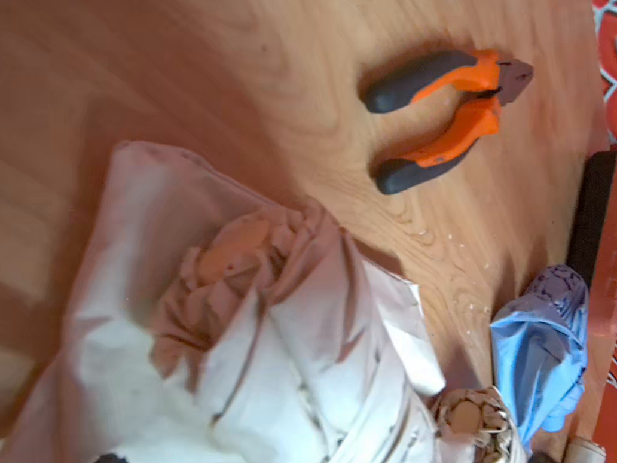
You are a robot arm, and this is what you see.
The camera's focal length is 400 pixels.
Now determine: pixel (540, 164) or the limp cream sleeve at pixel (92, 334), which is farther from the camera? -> pixel (540, 164)
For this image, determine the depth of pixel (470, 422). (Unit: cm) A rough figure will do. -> 23 cm
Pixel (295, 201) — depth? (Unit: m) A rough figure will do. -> 0.16 m
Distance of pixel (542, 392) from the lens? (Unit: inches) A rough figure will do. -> 11 in
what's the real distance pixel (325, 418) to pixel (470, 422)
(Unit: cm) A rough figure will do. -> 16 cm
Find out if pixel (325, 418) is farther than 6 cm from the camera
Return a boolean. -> true
